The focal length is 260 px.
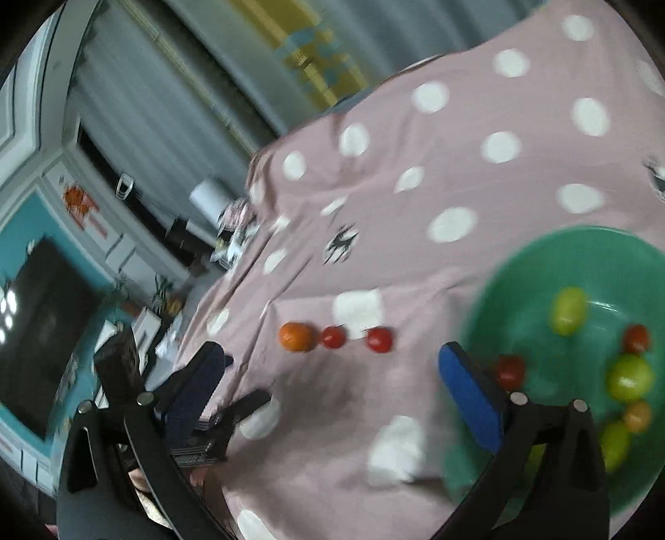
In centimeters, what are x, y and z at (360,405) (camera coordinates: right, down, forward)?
(2.6, 13.1, 22.8)

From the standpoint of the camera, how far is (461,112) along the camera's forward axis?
0.370 m

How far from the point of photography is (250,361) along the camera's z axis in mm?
351

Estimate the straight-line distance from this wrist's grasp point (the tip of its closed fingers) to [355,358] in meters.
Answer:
0.159

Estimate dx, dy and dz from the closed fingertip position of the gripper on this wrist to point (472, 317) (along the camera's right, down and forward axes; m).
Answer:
(0.090, -0.007, 0.019)

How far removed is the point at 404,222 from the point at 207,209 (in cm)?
109.2

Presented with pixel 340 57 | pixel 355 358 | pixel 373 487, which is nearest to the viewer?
pixel 373 487

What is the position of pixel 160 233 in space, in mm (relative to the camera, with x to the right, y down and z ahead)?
(-1725, -390, 2089)

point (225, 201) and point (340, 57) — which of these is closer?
point (340, 57)

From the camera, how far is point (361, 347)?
0.281 m

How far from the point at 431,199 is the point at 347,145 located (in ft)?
0.833

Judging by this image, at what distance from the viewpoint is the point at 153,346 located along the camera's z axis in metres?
1.666

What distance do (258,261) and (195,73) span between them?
958 mm

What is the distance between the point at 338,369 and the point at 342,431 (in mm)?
77

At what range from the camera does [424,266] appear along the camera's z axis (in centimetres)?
31.1

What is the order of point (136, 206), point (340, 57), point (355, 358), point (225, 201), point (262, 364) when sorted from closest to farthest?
1. point (355, 358)
2. point (262, 364)
3. point (340, 57)
4. point (225, 201)
5. point (136, 206)

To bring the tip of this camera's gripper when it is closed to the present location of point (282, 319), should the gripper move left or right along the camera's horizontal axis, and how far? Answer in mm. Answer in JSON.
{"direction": "left", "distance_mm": 78}

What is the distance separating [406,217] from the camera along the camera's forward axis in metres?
0.402

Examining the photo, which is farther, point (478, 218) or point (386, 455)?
point (478, 218)

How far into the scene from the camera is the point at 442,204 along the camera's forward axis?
0.365 metres

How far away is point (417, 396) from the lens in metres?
0.189

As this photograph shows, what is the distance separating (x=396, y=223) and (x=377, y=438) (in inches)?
12.65

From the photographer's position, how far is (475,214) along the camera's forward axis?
0.310 meters

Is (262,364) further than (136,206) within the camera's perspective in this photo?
No

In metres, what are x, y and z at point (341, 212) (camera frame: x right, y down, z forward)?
(0.015, -0.131, 0.547)

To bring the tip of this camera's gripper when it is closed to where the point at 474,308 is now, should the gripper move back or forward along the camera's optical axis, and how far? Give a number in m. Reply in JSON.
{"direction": "forward", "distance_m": 0.022}

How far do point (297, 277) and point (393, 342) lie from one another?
24.3 centimetres
